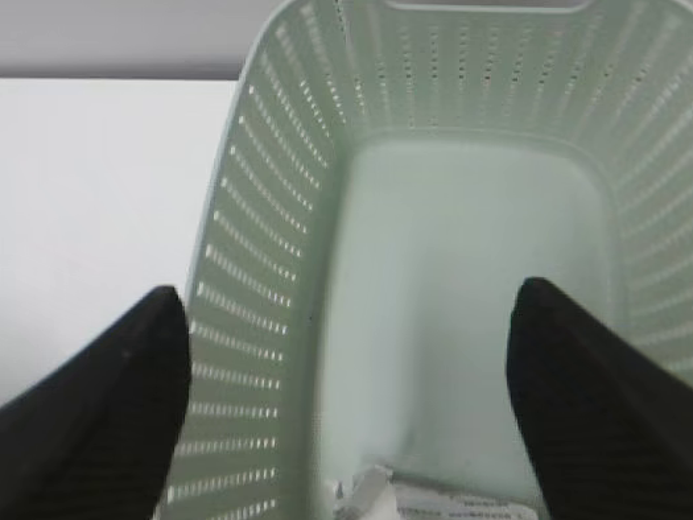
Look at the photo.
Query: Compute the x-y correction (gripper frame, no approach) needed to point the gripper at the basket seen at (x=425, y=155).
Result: Go 3.5 cm to the right and 2.5 cm down.
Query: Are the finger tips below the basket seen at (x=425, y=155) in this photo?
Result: Yes.
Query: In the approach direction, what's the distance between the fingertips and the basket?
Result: 16.0 cm ahead.
